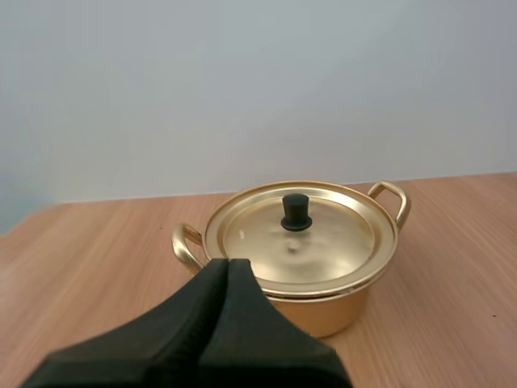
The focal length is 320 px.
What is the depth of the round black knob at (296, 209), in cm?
27.7
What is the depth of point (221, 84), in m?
0.428
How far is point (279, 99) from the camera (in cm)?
44.0
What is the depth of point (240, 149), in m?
0.474
